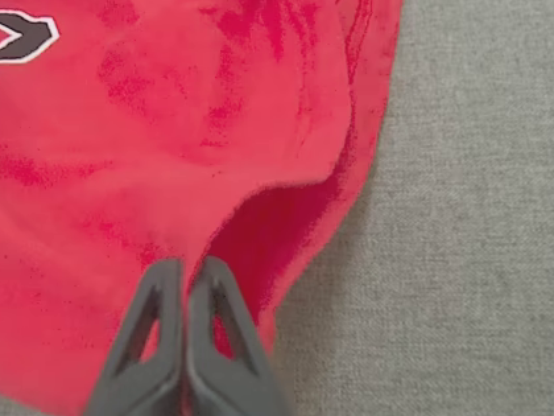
Question: Pixel (15, 148) nearer to the lens than pixel (17, 31)?
Answer: Yep.

Question: Now find how far pixel (98, 289) is from pixel (15, 148). I need it in centimetres. Reply in plain English.
Answer: ~7.7 cm

Question: What's the front-to-back distance from pixel (330, 292) to pixel (301, 27), relative to the camera? I need it in centimetres. Reply in plain English.
Answer: It's 5.9 cm farther away.

